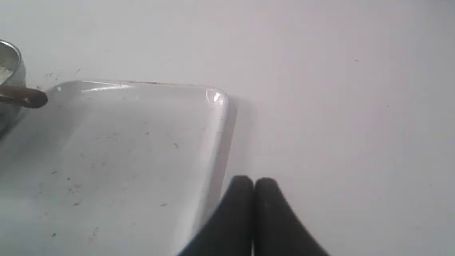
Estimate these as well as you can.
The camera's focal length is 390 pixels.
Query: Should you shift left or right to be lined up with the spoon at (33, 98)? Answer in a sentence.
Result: Horizontally, the spoon at (33, 98) is offset from the gripper to the left.
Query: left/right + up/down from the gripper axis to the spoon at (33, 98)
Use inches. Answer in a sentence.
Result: It's 8.2 inches to the left and 2.3 inches down in the gripper's frame.
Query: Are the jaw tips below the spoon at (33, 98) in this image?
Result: Yes.
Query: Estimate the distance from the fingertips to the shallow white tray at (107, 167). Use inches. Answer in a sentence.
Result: The separation between the fingertips and the shallow white tray at (107, 167) measures 10.6 inches.
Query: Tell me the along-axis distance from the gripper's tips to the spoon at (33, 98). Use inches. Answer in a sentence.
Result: Measured along the approach axis, the fingertips are short of the spoon at (33, 98) by 10.1 inches.
